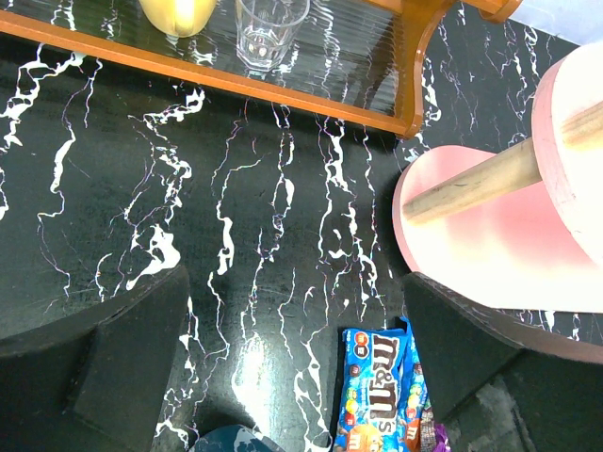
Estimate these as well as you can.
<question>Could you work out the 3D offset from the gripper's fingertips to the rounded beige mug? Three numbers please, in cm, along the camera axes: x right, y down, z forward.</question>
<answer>(-10.0, -19.4, 15.2)</answer>
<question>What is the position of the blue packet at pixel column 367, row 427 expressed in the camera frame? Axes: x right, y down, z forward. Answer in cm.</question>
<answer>(5.5, 16.7, 30.6)</answer>
